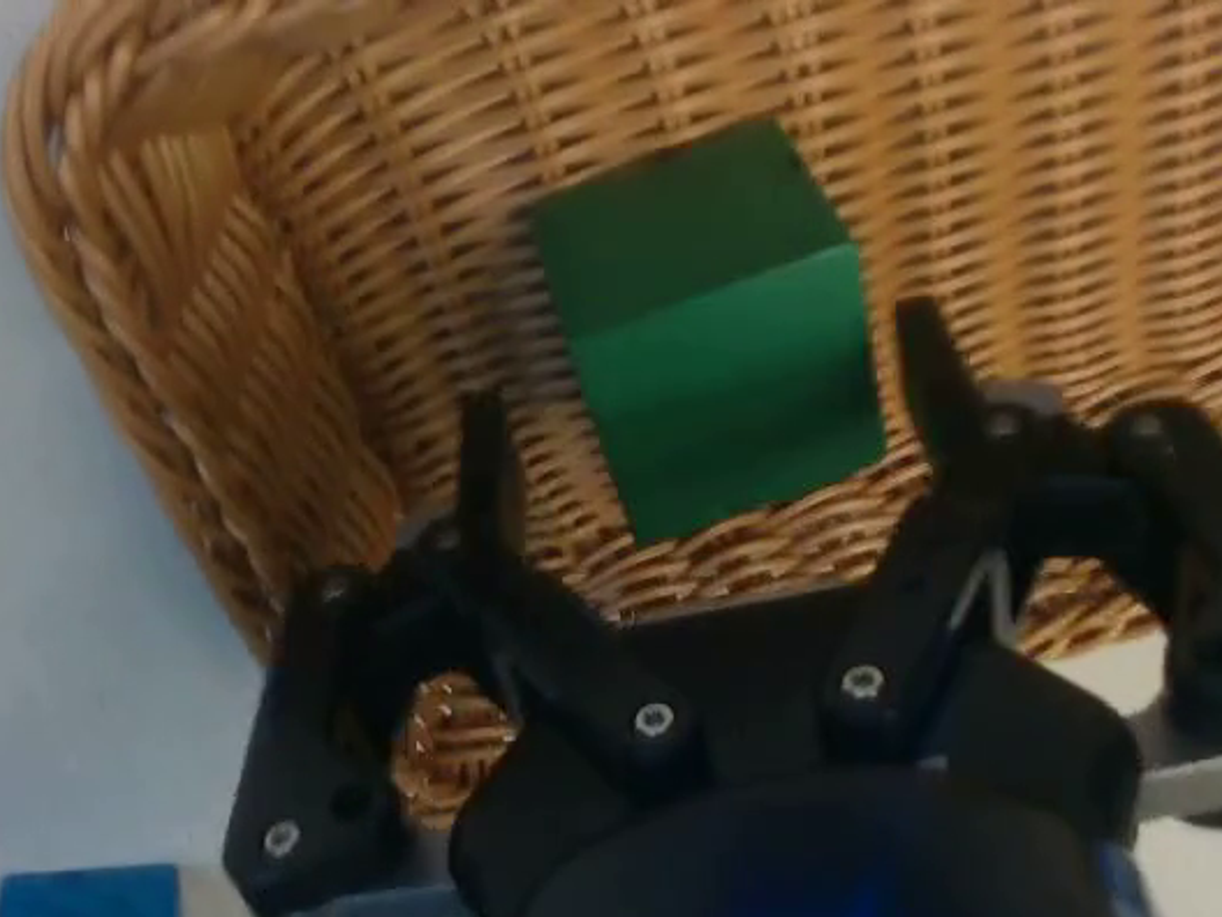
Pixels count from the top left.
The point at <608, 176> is 2 centimetres above the table.
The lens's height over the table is 27 centimetres.
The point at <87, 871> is 0 centimetres above the table.
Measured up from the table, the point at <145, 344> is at 6 centimetres.
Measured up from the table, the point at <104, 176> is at 6 centimetres.
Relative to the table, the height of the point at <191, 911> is 0 centimetres.
